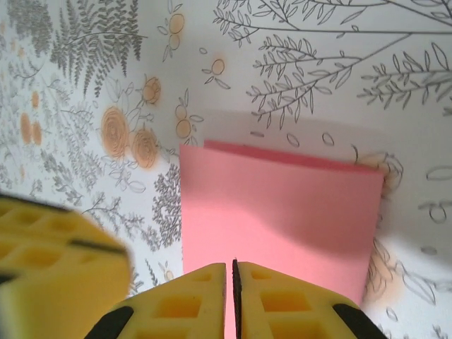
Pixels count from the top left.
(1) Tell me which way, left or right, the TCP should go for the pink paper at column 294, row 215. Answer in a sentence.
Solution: Horizontally, the pink paper at column 294, row 215 is offset from the gripper to the right.
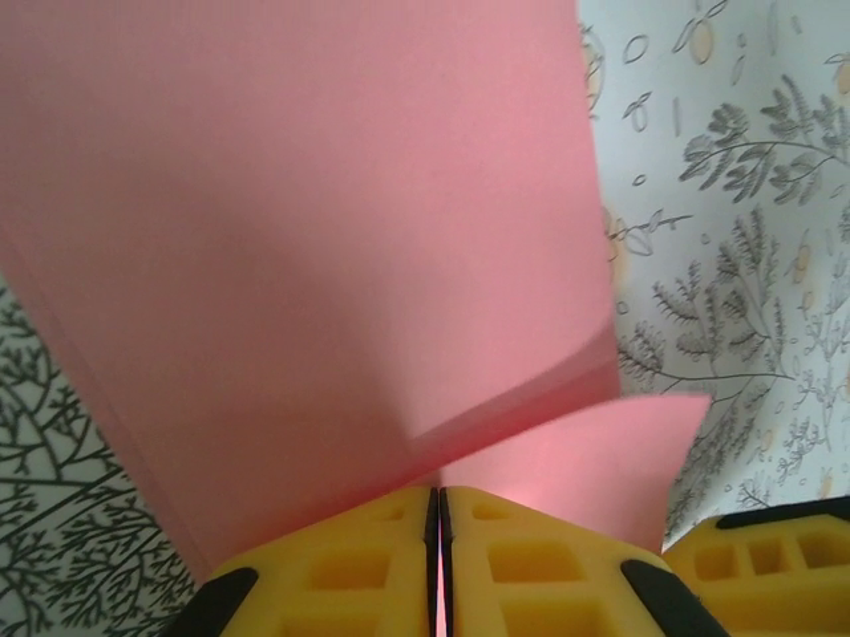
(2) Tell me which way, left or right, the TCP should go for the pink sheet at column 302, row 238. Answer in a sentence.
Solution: Horizontally, the pink sheet at column 302, row 238 is offset from the gripper to the left.
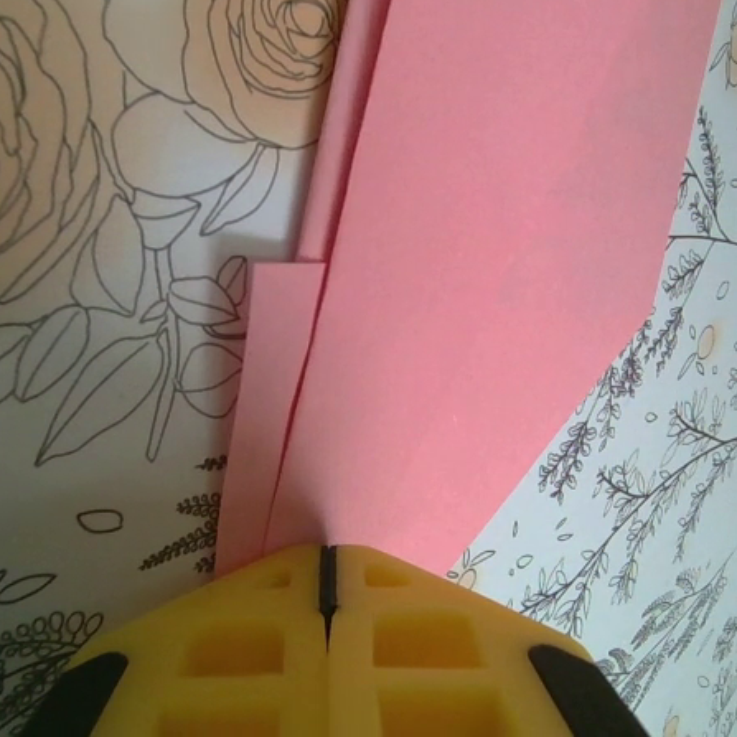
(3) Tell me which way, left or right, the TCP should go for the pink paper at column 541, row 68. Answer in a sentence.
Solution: Horizontally, the pink paper at column 541, row 68 is offset from the gripper to the right.
